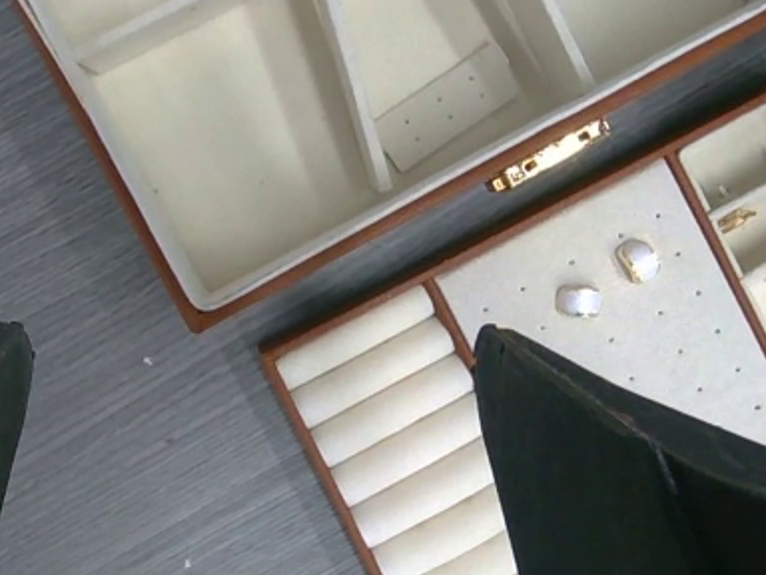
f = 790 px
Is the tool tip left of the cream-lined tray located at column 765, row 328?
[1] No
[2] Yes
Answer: [2]
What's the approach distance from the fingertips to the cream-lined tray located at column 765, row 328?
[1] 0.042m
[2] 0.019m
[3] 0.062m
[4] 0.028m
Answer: [3]
